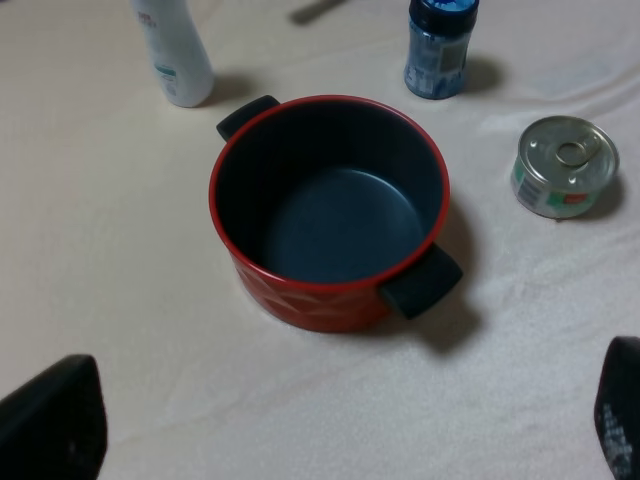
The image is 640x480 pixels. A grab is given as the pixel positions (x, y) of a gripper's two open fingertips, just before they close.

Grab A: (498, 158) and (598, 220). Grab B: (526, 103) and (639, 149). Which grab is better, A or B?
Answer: A

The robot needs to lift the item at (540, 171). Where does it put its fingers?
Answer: [[497, 155], [618, 201]]

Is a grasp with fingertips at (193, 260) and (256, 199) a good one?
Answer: No

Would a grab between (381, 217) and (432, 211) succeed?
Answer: No

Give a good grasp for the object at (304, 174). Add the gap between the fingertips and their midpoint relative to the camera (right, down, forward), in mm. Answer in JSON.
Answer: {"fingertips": [[354, 217], [459, 211]], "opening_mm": 66, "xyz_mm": [51, -18, 382]}

